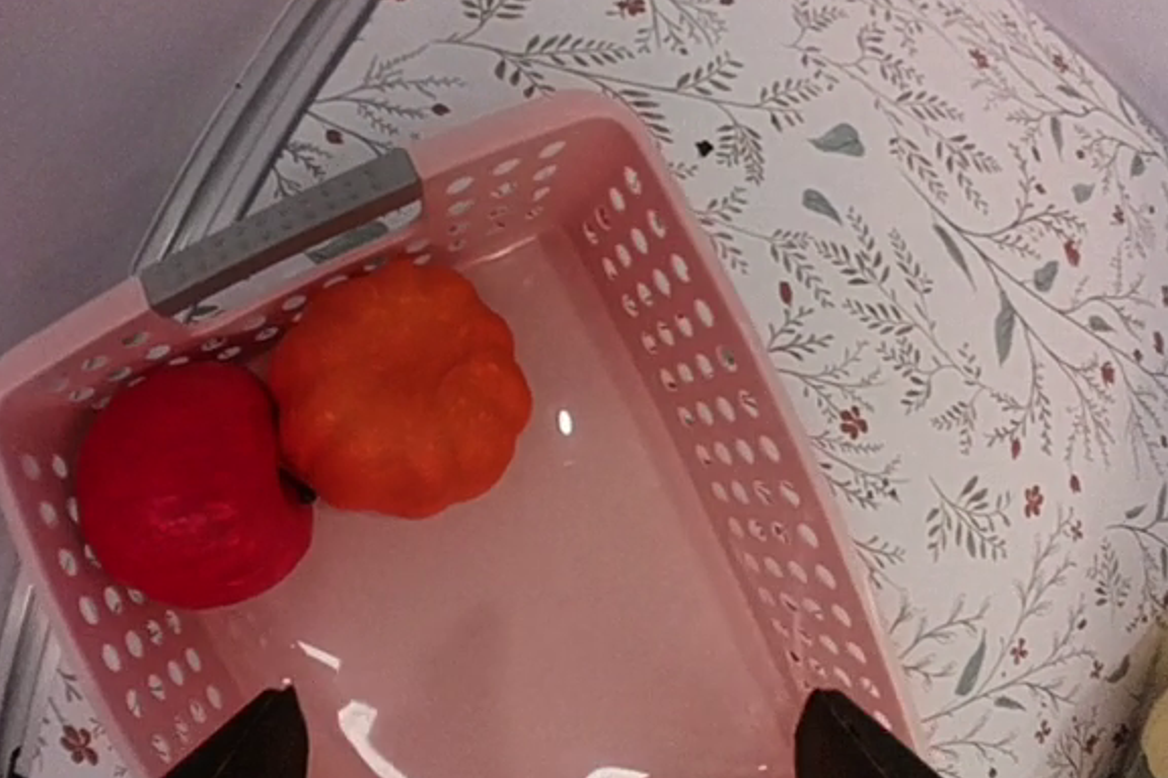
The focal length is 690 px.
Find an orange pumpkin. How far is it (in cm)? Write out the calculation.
Location: (400, 390)
Opposite edges: (283, 440), (514, 348)
Span in the image = √((514 - 283)² + (440 - 348)²) = 249 px
Actual span ≈ 7.3 cm
Distance = focal length × actual span / span in the image = 690 × 7.3 / 249 = 20.2 cm
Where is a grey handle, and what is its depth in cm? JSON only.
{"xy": [378, 187], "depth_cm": 17.3}
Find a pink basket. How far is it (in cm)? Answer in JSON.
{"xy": [552, 675], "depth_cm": 24.4}
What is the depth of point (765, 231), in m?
0.284
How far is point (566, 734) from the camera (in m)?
0.242
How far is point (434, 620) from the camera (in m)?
0.239
